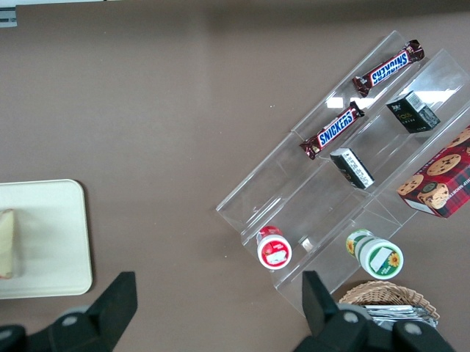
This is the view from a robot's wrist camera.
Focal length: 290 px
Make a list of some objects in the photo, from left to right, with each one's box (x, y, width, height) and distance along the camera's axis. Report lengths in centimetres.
clear acrylic tray: [217, 32, 253, 280]; 62.0 cm
white red container: [256, 226, 36, 44]; 41.6 cm
chocolate bar: [300, 101, 64, 59]; 53.3 cm
white green container: [346, 230, 58, 49]; 37.9 cm
small black box: [386, 91, 54, 42]; 47.1 cm

